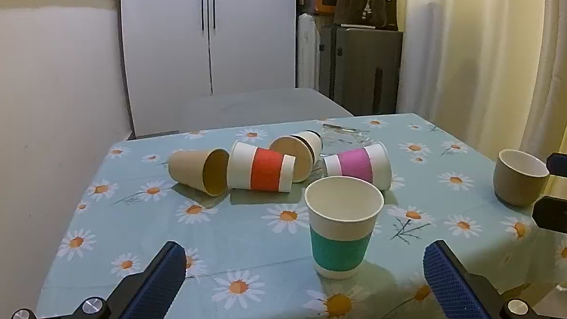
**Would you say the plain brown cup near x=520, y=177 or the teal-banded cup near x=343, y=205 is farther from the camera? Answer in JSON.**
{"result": "plain brown cup"}

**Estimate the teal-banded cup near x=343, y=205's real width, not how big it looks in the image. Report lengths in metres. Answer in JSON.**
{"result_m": 0.060}

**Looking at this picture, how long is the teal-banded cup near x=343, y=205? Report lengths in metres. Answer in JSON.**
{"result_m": 0.101}

